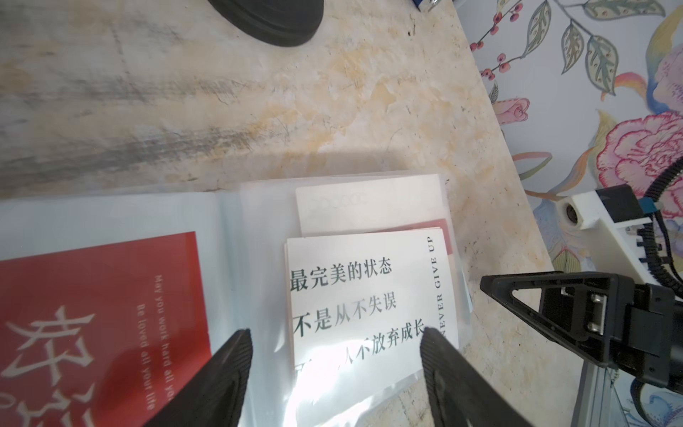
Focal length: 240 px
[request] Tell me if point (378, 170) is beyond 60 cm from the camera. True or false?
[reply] False
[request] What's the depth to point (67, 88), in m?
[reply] 0.121 m
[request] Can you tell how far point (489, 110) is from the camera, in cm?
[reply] 42.0 cm
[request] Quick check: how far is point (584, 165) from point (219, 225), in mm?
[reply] 582 mm
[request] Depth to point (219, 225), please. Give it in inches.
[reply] 5.3 in
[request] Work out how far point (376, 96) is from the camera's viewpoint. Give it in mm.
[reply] 256 mm
